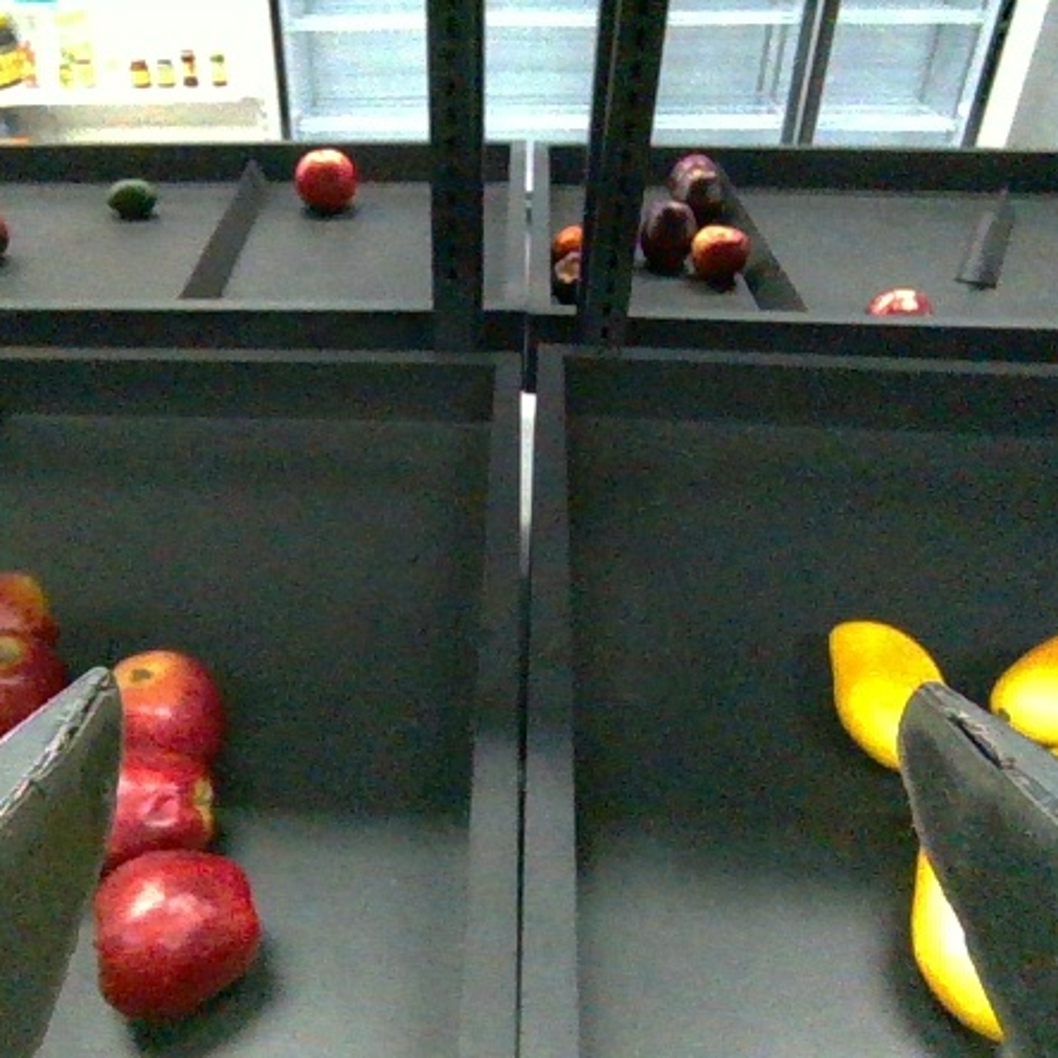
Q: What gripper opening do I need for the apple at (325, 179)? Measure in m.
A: Somewhere near 0.102 metres.
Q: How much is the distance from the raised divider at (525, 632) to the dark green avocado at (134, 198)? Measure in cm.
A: I get 113.3 centimetres.
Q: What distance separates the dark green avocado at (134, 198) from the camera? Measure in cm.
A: Maybe 148.8 centimetres.
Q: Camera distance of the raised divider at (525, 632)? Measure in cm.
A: The depth is 66.4 centimetres.
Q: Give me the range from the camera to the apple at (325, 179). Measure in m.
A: I'd say 1.491 metres.
